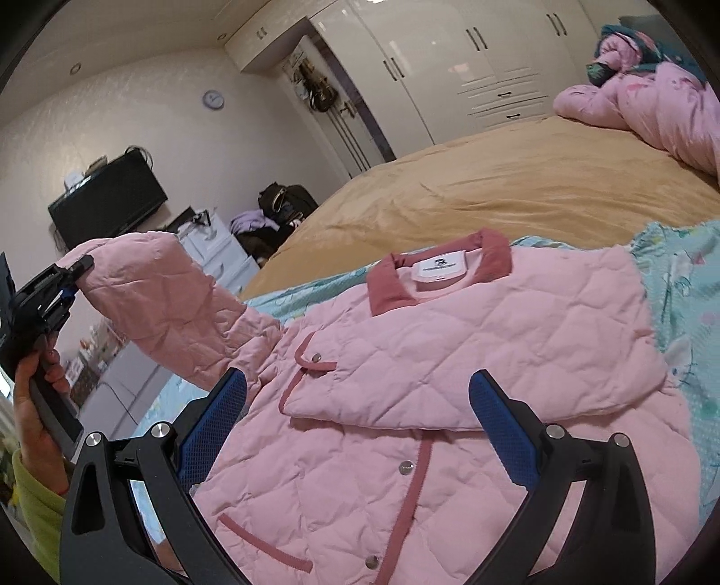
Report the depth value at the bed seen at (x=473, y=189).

The depth is 0.67 m.

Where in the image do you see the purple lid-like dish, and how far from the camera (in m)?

I can't tell, because I don't see any purple lid-like dish.

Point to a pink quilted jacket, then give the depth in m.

(x=450, y=360), 0.24 m

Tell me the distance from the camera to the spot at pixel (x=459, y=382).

It's about 0.22 m away.

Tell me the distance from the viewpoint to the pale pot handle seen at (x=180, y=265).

I can't find the pale pot handle in this picture.

